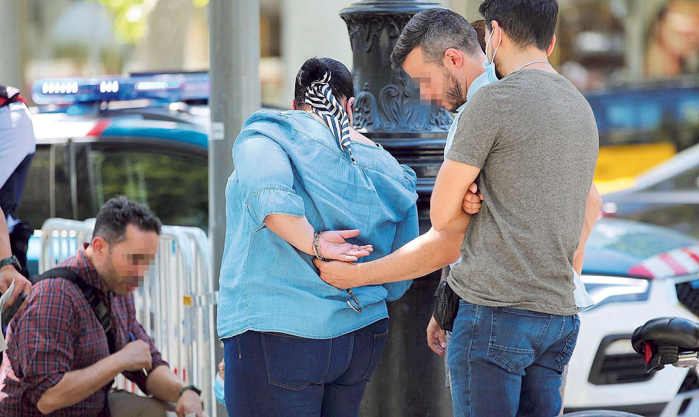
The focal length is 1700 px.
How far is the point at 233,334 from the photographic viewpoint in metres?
4.92

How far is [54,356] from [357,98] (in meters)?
1.55

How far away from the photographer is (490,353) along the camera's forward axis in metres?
4.55

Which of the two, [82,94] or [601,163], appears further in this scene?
[601,163]

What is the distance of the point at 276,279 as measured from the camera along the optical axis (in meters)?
4.88

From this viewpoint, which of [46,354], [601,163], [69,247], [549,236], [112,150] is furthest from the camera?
[601,163]

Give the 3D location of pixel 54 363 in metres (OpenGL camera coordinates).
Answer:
(-1.15, -0.60, -6.62)

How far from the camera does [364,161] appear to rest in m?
5.19

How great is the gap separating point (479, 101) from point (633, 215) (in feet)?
49.1

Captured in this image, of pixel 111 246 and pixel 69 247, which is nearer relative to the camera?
pixel 111 246

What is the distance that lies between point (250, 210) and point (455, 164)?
678 millimetres

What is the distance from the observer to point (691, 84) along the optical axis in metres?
29.4

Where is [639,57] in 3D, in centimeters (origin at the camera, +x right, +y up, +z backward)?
(641, 333, -3772)

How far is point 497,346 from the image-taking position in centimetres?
455

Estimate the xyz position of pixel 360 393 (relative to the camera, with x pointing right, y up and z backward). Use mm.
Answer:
(33, -567, -5227)

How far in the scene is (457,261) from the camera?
16.6 feet

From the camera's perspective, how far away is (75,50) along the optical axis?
3634 cm

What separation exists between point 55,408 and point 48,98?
6378 millimetres

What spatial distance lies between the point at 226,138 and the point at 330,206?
2.81m

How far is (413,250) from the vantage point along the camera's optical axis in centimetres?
506

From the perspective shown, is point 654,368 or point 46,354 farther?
point 46,354

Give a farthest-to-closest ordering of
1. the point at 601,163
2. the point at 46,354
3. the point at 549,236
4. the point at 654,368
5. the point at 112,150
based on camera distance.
1. the point at 601,163
2. the point at 112,150
3. the point at 46,354
4. the point at 654,368
5. the point at 549,236

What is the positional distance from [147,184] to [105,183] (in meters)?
0.29
